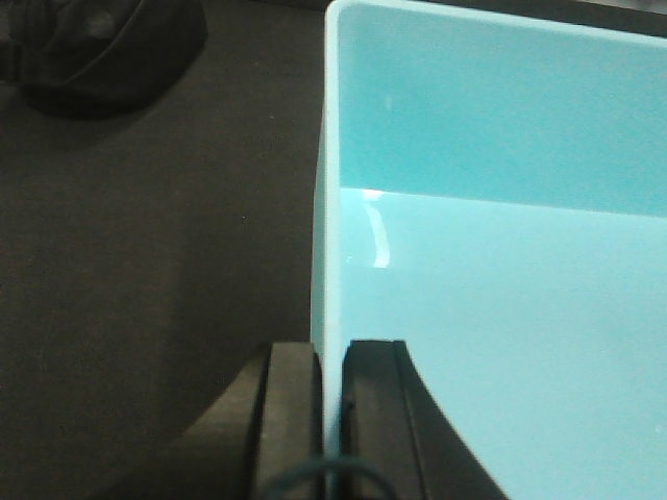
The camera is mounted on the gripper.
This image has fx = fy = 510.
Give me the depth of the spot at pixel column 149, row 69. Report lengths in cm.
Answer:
62.2 centimetres.
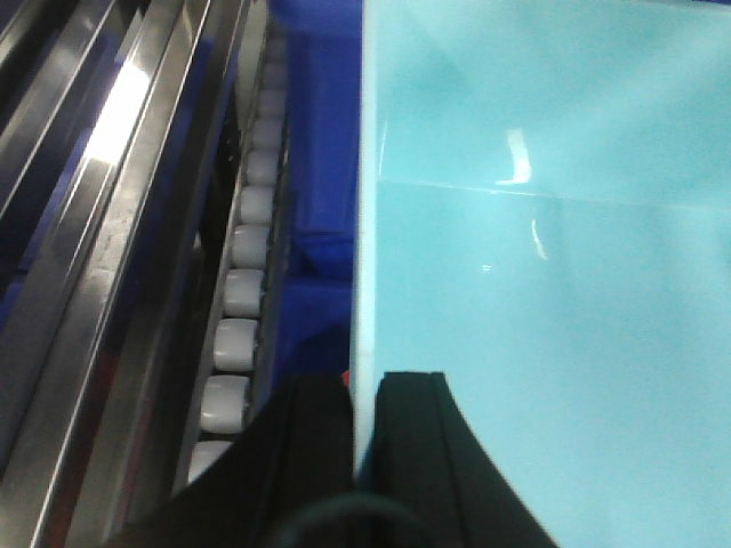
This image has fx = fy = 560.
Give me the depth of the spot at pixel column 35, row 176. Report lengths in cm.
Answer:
38.3 centimetres.
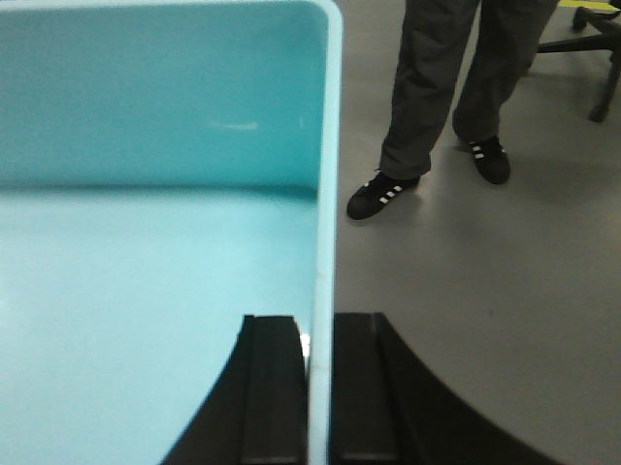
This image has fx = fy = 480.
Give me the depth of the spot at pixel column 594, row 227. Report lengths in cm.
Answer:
142.4 centimetres.
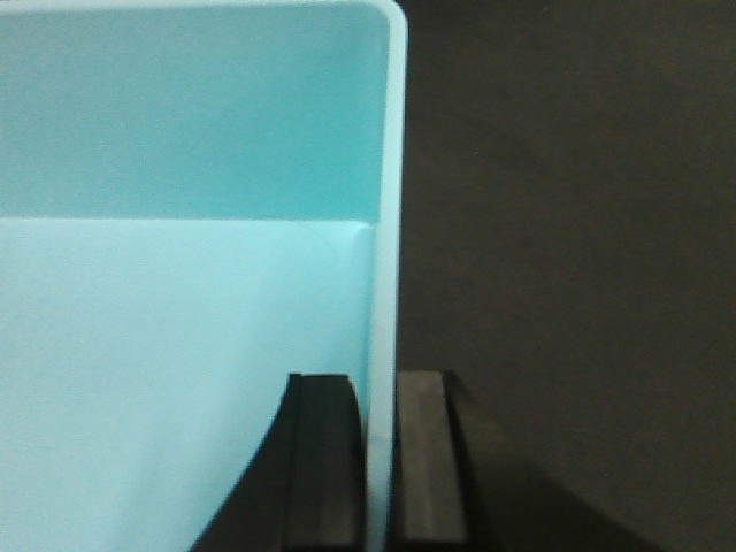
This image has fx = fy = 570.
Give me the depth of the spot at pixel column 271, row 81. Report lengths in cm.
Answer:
18.9 centimetres.
